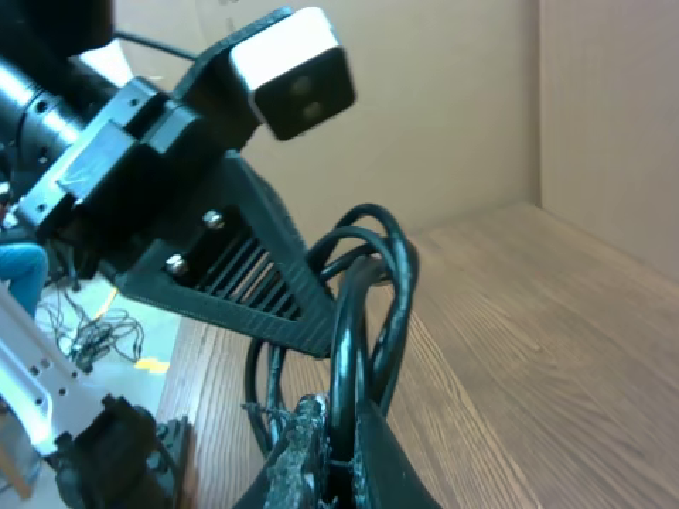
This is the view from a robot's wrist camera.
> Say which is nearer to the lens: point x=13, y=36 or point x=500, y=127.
point x=13, y=36
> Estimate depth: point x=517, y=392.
56 centimeters, roughly.
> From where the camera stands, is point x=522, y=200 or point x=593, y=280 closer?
The closer one is point x=593, y=280.
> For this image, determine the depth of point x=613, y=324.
63 centimeters.
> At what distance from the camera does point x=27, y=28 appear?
18 centimeters from the camera.
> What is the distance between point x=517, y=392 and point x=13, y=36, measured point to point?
Roughly 57 centimeters in a straight line.
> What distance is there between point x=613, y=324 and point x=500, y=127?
Around 52 centimeters, point to point.
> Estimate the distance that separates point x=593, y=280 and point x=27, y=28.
~77 centimeters
